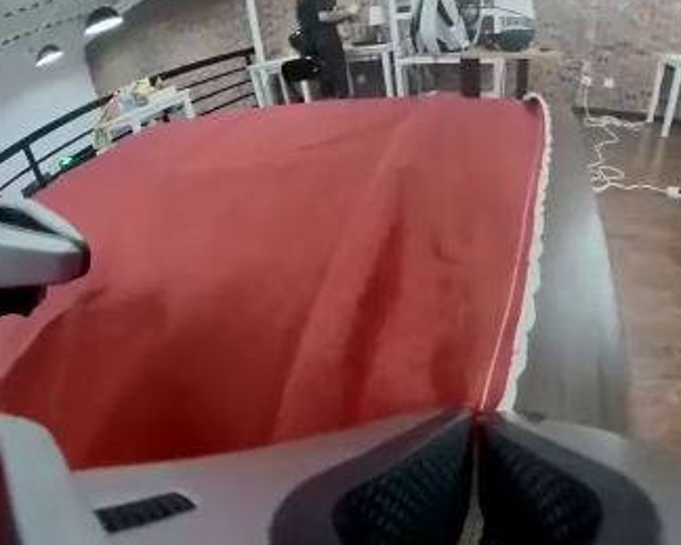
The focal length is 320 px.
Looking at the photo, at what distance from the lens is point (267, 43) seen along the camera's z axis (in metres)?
3.866

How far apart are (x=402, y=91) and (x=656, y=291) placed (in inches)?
113.78

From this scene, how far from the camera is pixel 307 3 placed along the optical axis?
2.482m

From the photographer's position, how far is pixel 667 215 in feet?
3.394

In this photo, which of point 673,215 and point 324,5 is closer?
point 673,215

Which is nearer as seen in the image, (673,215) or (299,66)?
(673,215)

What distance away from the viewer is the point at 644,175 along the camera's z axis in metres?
1.348

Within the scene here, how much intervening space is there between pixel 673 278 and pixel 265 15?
5004mm

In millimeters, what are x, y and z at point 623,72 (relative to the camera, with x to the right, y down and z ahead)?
(2603, -2059, 1916)

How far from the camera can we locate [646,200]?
1.167 m

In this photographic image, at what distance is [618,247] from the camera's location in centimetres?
101.4

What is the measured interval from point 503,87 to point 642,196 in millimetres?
2076

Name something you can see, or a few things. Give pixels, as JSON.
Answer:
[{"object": "cloth", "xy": [284, 266]}]

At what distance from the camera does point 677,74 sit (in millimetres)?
1320

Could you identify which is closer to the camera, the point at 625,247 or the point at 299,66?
the point at 625,247

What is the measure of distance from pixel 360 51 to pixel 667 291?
3379 mm

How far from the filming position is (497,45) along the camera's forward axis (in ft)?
4.530

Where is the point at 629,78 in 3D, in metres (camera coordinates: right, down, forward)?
(2.681, -2.002, 1.906)
